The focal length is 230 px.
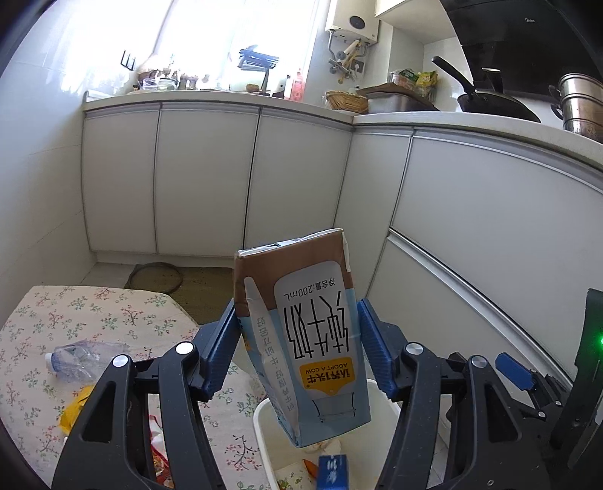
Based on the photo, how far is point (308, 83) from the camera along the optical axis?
120.8cm

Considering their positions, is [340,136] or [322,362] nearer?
[322,362]

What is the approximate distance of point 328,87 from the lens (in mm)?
1242

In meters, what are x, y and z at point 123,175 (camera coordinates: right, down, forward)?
(-0.718, -0.288, 0.701)

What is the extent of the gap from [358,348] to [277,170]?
2.851 feet

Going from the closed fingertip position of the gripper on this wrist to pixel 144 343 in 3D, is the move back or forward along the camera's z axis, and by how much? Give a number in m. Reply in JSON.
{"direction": "forward", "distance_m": 0.180}

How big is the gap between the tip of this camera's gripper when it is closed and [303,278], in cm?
3.7

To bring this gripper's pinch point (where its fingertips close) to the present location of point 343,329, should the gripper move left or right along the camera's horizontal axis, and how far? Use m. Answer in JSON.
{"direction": "right", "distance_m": 0.020}

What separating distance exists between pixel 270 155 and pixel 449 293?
76.9 centimetres

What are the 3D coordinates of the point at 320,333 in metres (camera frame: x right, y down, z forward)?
(0.009, 0.040, 0.102)

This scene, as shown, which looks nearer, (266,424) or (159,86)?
(266,424)

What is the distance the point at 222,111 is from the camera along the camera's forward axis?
28.66 inches

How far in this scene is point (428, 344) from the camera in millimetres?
490

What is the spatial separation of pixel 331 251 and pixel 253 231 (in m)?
0.90

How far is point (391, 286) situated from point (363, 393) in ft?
1.99

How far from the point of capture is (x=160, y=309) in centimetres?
39.5

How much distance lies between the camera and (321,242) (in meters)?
0.10

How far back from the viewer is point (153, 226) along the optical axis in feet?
2.74

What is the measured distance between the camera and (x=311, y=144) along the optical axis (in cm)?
87.8

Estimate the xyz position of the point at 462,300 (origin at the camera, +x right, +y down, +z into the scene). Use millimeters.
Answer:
(354, 118, 411)

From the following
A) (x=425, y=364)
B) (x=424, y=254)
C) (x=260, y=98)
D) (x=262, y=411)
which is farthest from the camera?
(x=260, y=98)

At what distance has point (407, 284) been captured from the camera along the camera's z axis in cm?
59.6

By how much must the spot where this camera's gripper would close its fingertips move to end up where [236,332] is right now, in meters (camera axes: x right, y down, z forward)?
(-0.030, 0.005, -0.030)

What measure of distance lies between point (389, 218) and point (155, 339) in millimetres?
689

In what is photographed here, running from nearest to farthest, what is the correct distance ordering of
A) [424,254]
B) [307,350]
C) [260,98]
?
[307,350], [424,254], [260,98]

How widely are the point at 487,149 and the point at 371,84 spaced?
117.0 centimetres

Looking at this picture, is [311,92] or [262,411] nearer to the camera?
[262,411]
